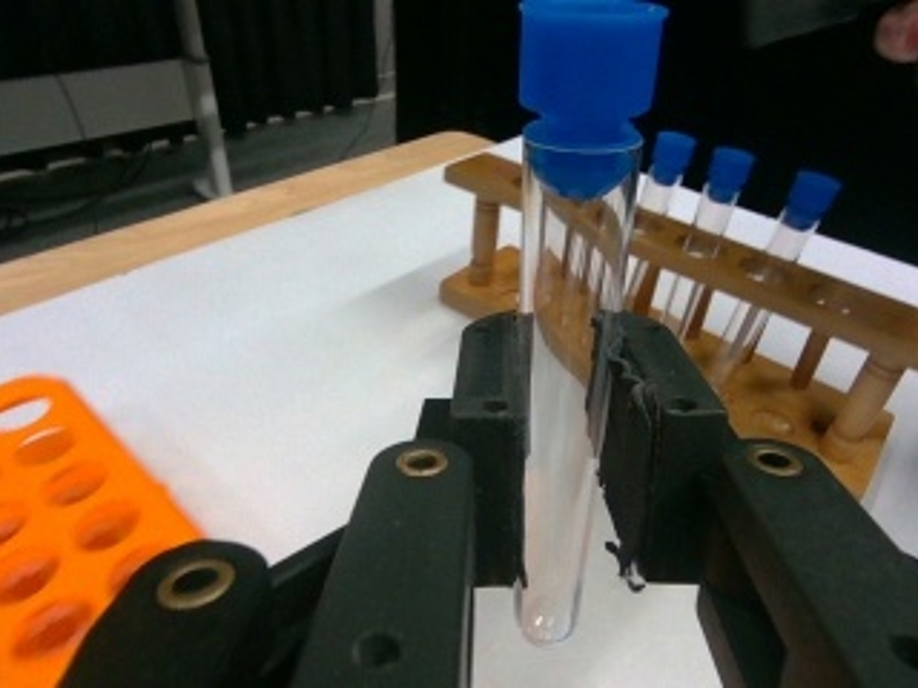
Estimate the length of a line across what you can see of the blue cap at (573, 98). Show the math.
Physical size ≈ 1.2 cm
Edge pixels: (520, 98), (649, 98)
Size in the image = 649 - 520 = 129 px
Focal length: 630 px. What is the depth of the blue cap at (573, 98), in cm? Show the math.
Depth = focal length · physical size / size in the image = 630 · 1.2 / 129 = 5.9 cm
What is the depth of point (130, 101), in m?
1.547
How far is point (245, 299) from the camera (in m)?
0.363
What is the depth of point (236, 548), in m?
0.062
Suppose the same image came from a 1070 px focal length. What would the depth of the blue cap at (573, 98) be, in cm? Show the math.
Depth = focal length · physical size / size in the image = 1070 · 1.2 / 129 = 10.0 cm
